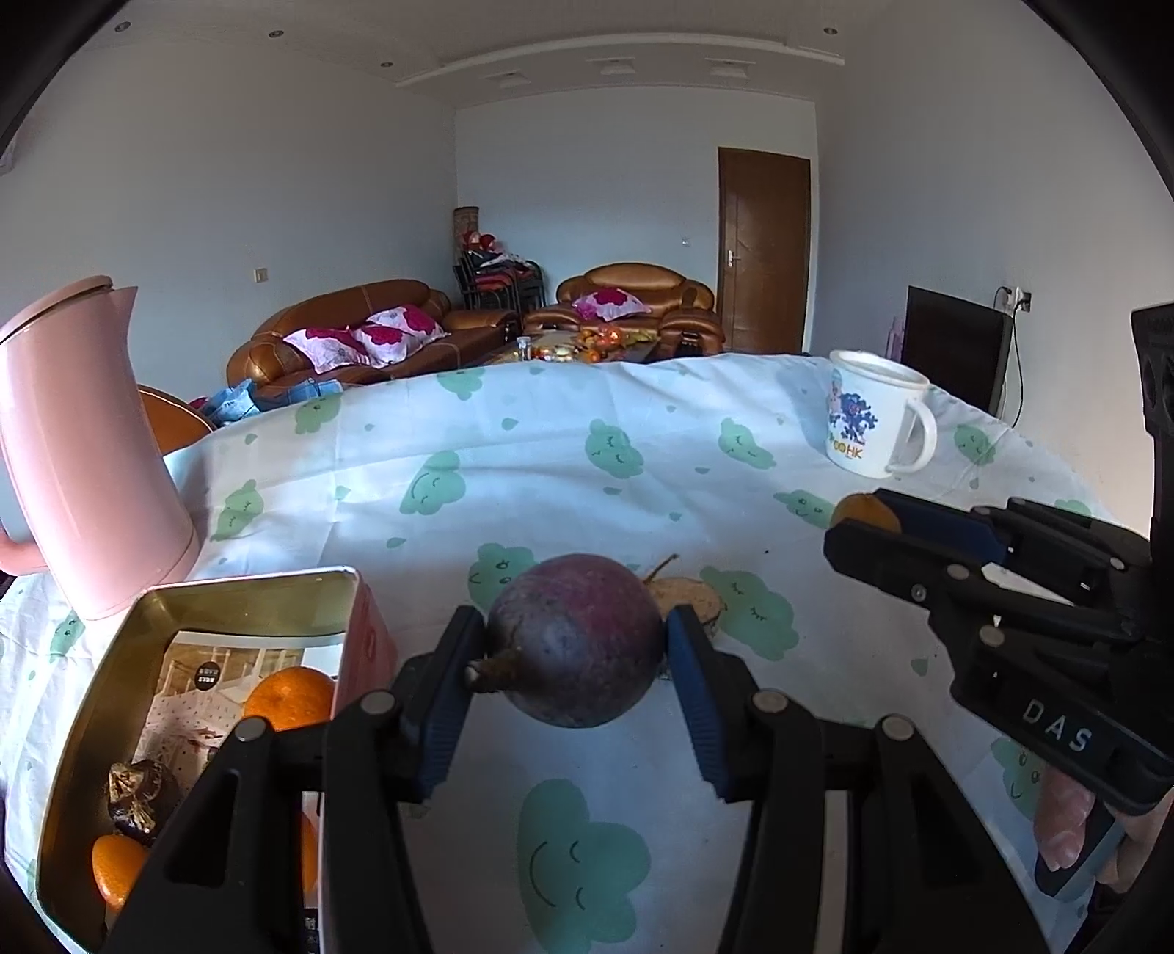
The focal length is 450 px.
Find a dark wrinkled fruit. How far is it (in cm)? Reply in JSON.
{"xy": [577, 630], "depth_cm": 10.4}
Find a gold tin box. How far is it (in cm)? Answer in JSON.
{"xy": [312, 601], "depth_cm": 18.3}
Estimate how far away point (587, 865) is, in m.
0.11
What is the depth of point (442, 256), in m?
3.76
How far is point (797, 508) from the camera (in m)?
0.29
